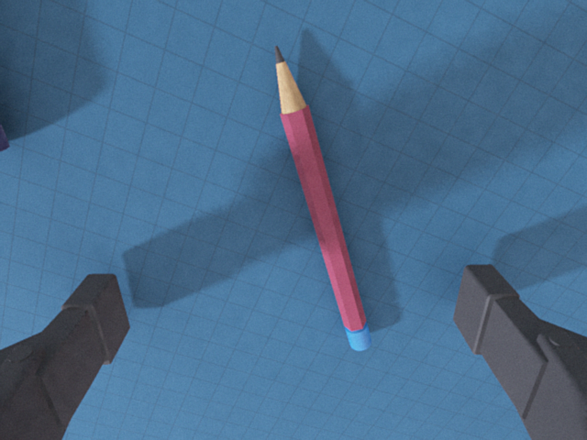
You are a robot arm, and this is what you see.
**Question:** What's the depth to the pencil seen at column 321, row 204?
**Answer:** 10.6 cm.

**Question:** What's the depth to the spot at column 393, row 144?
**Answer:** 10.7 cm.

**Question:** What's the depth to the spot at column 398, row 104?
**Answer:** 10.2 cm.

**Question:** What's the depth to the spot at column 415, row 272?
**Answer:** 12.6 cm.

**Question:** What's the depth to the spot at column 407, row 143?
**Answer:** 10.7 cm.

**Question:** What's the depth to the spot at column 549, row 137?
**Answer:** 10.7 cm.

